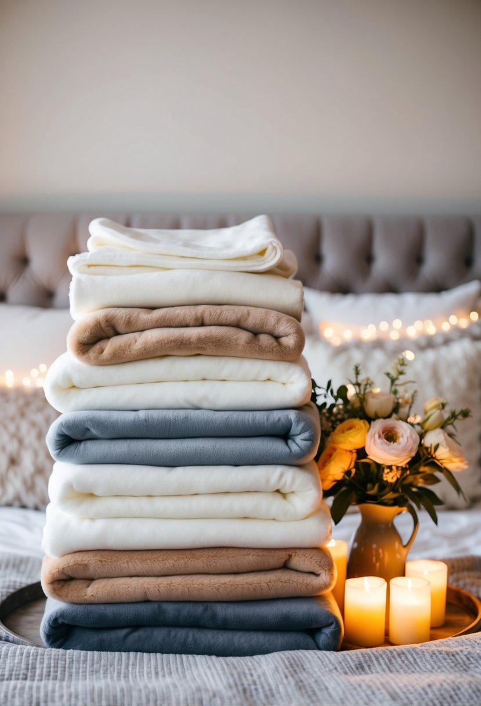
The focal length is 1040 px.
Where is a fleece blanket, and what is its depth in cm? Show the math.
Pixel: (195, 627)
Edges: (40, 627), (340, 625)
Span in the image = sqrt((340 - 40)^2 + (627 - 625)^2) = 300 px
Physical span: about 35.6 cm
Distance = focal length * physical span / span in the image = 1040 * 35.6 / 300 = 123.4 cm
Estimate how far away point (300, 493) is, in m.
1.244
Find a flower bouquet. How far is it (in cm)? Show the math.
Pixel: (385, 445)
Edges: (311, 398), (463, 494)
Span in the image = sqrt((463 - 311)^2 + (494 - 398)^2) = 180 px
Physical span: about 24.4 cm
Distance = focal length * physical span / span in the image = 1040 * 24.4 / 180 = 141.0 cm
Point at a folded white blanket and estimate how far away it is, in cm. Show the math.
Pixel: (181, 533)
Edges: (43, 535), (329, 531)
Span in the image = sqrt((329 - 43)^2 + (535 - 531)^2) = 286 px
Physical span: about 33.9 cm
Distance = focal length * physical span / span in the image = 1040 * 33.9 / 286 = 123.3 cm
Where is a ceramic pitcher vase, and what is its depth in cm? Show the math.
Pixel: (378, 544)
Edges: (375, 575), (383, 505)
Span in the image = sqrt((383 - 375)^2 + (575 - 505)^2) = 70 px
Physical span: about 9.7 cm
Distance = focal length * physical span / span in the image = 1040 * 9.7 / 70 = 144.1 cm
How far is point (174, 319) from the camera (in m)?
1.248
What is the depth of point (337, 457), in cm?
139.1
